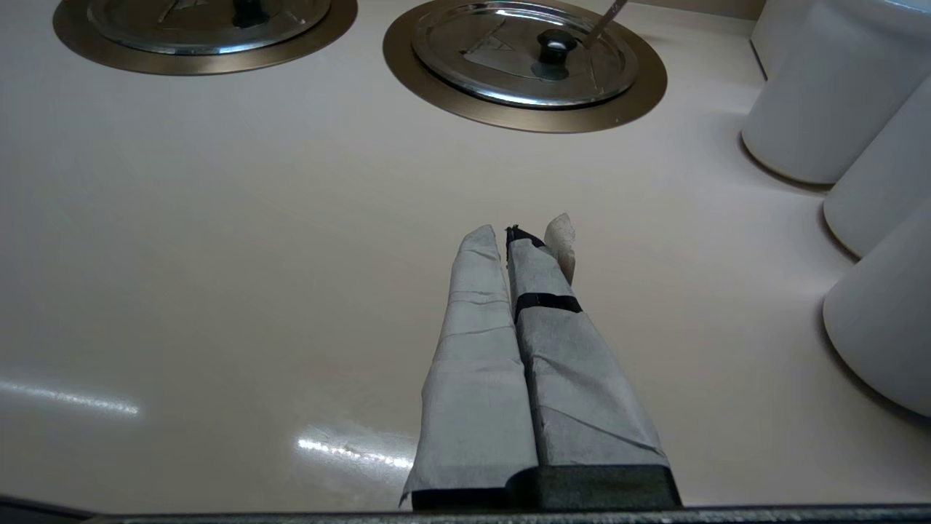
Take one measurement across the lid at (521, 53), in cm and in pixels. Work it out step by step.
Real size ≈ 23.1 cm
Opposite edges: (413, 41), (637, 66)
Size in the image = √((637 - 413)² + (66 - 41)²) = 225 px
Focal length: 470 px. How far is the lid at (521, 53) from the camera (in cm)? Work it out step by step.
Depth = focal length · real size / size in the image = 470 · 23.1 / 225 = 48.3 cm
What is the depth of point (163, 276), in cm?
27.5
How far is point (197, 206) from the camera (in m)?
0.309
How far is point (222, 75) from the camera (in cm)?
40.3
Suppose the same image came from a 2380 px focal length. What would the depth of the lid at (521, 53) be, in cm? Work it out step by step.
Depth = focal length · real size / size in the image = 2380 · 23.1 / 225 = 244.3 cm
